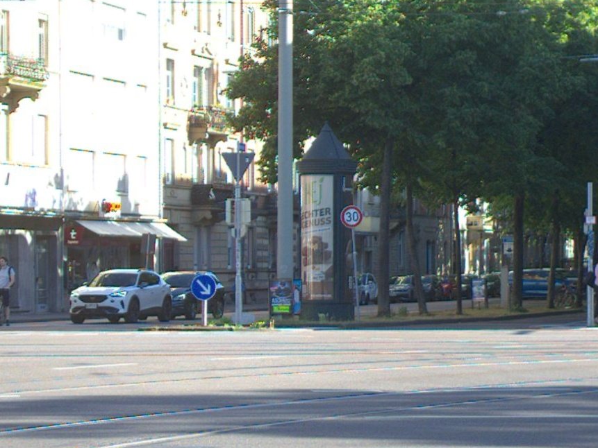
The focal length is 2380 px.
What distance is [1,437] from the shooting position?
18.2 m

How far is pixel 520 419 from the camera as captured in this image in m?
19.9

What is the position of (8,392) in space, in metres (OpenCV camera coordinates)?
(-2.89, 1.67, 23.62)

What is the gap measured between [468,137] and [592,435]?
165ft

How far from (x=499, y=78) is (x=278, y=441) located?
5207 centimetres

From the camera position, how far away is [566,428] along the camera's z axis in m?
19.3

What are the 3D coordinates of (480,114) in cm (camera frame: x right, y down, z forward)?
(522, -312, 6862)

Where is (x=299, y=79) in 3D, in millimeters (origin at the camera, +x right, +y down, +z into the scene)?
(1, -4119, 68350)

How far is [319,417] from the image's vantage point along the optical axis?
20151 mm

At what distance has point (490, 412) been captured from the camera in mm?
20838

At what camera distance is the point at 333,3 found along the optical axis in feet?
224

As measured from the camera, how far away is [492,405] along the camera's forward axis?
2190cm

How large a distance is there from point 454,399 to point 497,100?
47253 millimetres

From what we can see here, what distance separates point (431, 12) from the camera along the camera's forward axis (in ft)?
229

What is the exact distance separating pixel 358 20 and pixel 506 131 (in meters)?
5.78

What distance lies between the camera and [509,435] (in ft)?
60.7

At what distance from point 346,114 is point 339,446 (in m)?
54.2
